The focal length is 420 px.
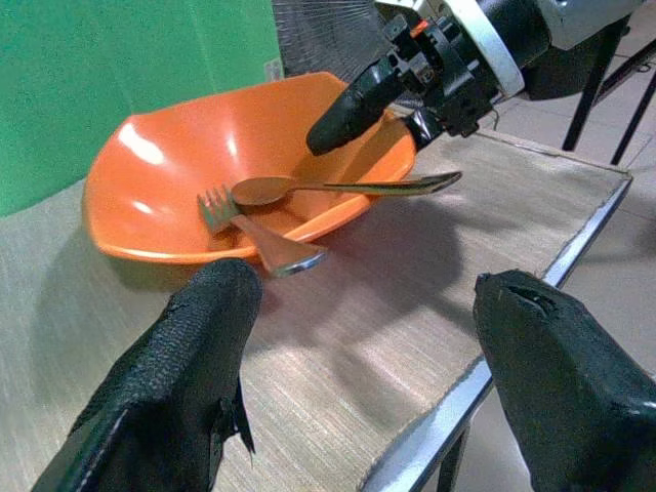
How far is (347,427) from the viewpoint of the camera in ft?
0.64

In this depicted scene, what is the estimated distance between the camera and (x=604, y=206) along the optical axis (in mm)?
278

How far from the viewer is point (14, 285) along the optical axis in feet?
0.95

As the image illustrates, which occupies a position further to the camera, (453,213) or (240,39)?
(240,39)

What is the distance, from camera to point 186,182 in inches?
12.46

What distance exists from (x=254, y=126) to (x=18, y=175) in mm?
181

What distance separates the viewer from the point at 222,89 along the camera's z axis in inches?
15.94

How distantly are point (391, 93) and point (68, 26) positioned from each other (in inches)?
9.63

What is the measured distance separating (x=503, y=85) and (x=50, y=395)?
0.935ft

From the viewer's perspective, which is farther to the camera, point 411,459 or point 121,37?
point 121,37

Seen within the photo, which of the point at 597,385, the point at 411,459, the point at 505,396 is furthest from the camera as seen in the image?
the point at 411,459

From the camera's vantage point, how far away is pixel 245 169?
33.3cm

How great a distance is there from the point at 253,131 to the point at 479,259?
7.90 inches

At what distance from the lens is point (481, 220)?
279 millimetres

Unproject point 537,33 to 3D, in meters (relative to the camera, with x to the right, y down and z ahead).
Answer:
(0.108, -0.110, 0.212)

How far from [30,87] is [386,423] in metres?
0.33

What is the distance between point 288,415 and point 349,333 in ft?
0.18

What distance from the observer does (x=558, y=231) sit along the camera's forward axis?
0.27 meters

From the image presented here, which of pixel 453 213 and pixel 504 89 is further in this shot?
pixel 453 213

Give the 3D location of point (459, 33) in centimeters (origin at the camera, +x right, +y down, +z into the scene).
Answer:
(6.5, -10.5, 20.4)

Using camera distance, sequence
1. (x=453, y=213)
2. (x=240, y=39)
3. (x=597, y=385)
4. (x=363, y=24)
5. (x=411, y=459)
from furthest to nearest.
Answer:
1. (x=363, y=24)
2. (x=240, y=39)
3. (x=453, y=213)
4. (x=411, y=459)
5. (x=597, y=385)

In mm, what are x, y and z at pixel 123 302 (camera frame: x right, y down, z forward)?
(-131, 36, 264)

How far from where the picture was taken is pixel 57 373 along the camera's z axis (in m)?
0.23
